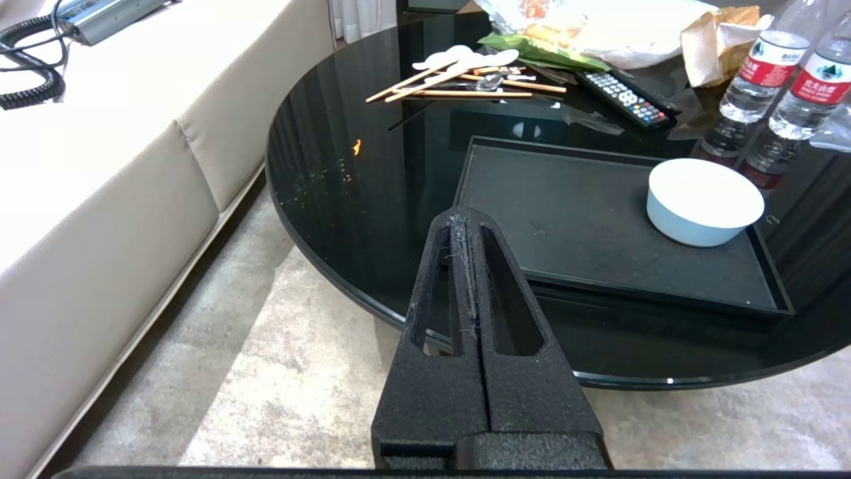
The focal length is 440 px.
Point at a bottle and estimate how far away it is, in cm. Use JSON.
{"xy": [784, 40], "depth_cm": 61.6}
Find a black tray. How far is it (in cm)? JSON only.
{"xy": [562, 195], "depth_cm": 57.0}
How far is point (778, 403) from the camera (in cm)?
81.9
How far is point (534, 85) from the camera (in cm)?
78.6
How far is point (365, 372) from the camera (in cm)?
87.8
